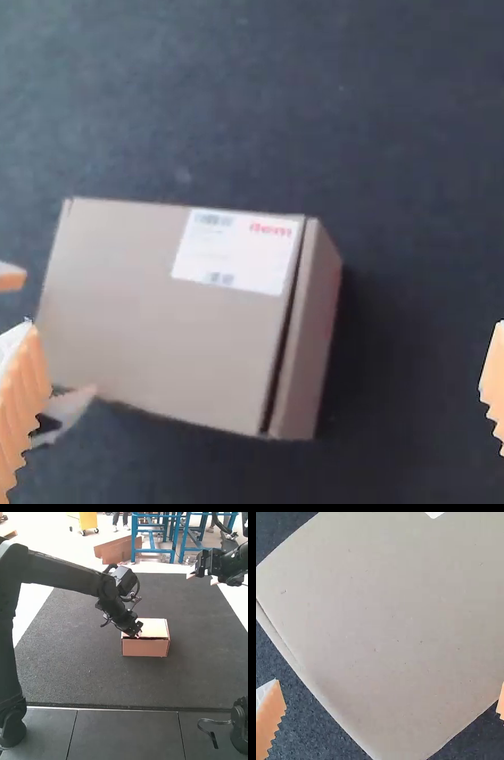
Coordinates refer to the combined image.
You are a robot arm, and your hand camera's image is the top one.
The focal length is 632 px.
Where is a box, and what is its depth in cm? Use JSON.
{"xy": [185, 311], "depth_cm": 35.8}
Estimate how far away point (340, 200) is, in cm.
44.9
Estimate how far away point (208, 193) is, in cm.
48.3
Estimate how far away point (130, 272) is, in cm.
37.7
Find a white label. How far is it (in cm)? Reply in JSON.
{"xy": [233, 249], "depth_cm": 36.0}
